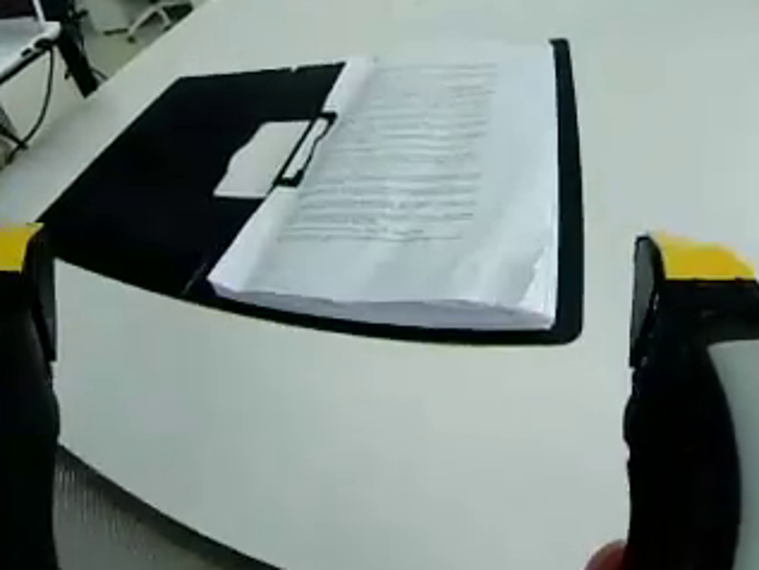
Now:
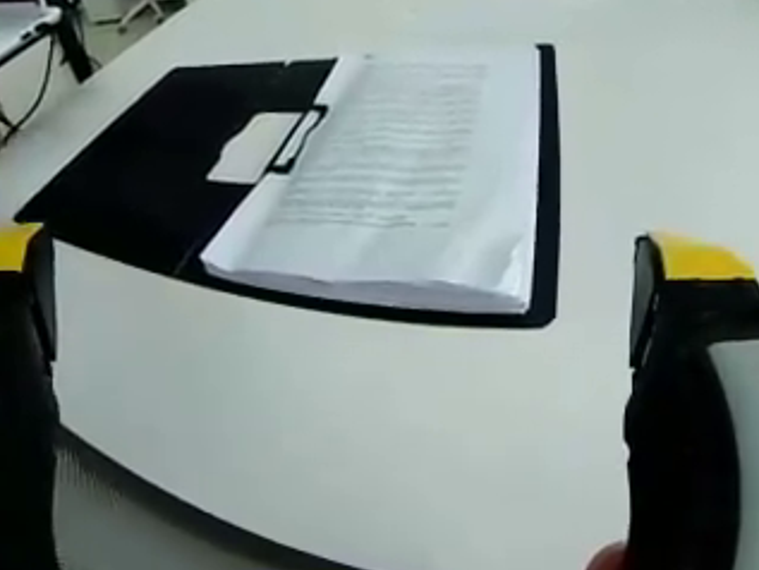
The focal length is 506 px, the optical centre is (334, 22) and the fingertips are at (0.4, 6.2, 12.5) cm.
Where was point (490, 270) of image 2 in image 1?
[511, 286]
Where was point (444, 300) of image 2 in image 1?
[461, 318]
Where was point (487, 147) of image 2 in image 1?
[502, 152]
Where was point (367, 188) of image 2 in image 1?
[379, 199]
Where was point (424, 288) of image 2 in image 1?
[441, 306]
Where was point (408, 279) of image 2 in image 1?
[424, 296]
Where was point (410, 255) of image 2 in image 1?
[426, 270]
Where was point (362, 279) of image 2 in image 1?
[376, 297]
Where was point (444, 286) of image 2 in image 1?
[462, 303]
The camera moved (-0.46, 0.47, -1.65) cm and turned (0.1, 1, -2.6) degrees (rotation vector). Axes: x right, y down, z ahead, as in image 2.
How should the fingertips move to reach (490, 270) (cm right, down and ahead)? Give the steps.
Match in image 1: (511, 286)
Lens distortion: too large to triangulate
Depth by eye ≈ 24.8 cm
Right of the camera ≈ 8.7 cm
Down from the camera ≈ 13.8 cm
From the fingertips = (right, down, depth) - fingertips = (8.7, 13.8, 24.8) - (0.4, 6.2, 12.5) = (8.3, 7.6, 12.3) cm
Between the fingers? no
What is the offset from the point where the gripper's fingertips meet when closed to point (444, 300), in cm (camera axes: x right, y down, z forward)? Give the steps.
Match in image 1: (461, 318)
Lens distortion: too large to triangulate
Depth by eye ≈ 24.7 cm
Right of the camera ≈ 6.1 cm
Down from the camera ≈ 15.5 cm
From the fingertips = (right, down, depth) - fingertips = (6.1, 15.5, 24.7) - (0.4, 6.2, 12.5) = (5.7, 9.3, 12.2) cm
Between the fingers? no
